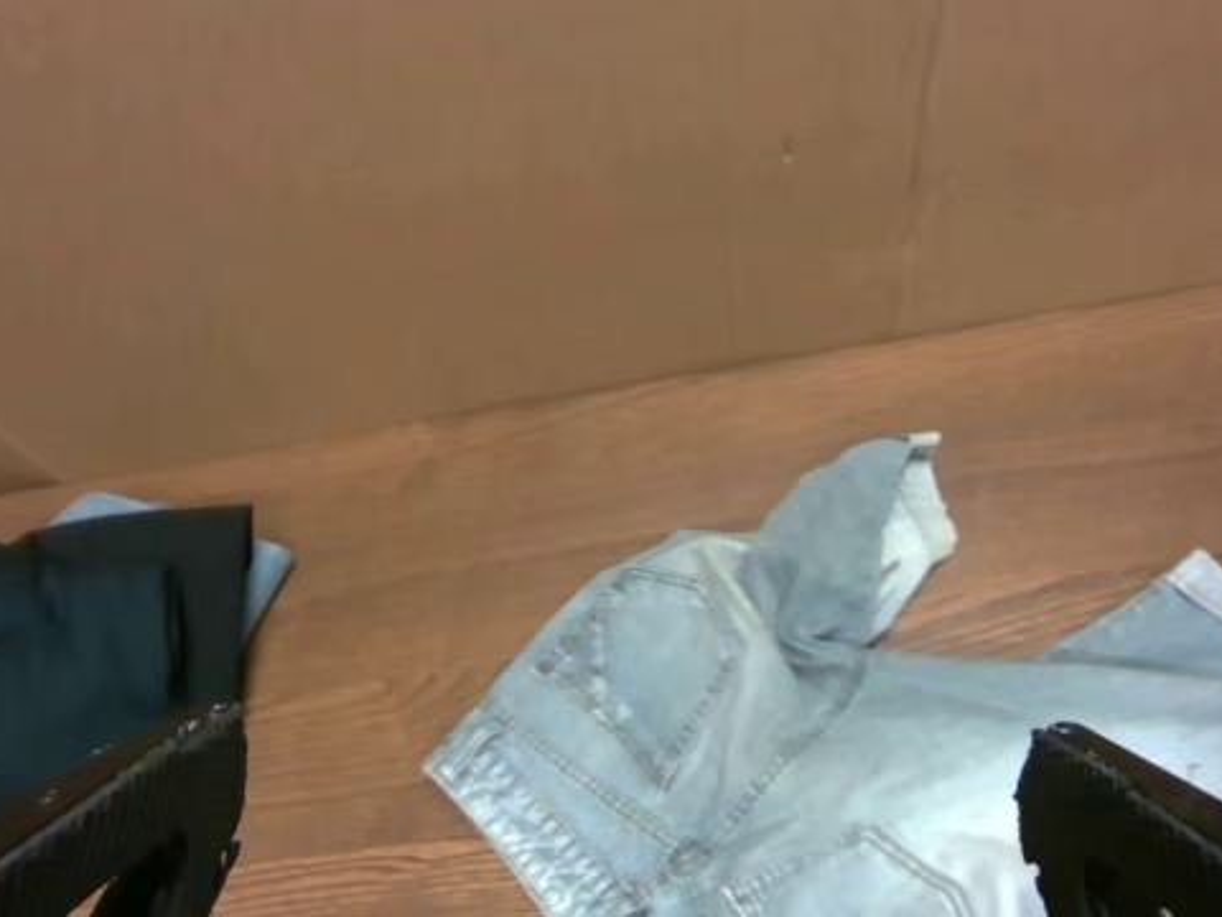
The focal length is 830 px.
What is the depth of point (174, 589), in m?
0.621
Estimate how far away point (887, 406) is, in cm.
71.9
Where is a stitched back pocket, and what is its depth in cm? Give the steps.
Position in the image: (645, 658)
Endpoints: (600, 724), (709, 607)
Span in pixels = sqrt((709 - 600)^2 + (724 - 607)^2) = 160 px
True span ≈ 11.5 cm
Distance from the camera = focal length * true span / span in pixels = 830 * 11.5 / 160 = 59.7 cm
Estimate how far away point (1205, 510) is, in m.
0.619
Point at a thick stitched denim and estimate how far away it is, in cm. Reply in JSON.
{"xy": [706, 762], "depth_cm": 53.4}
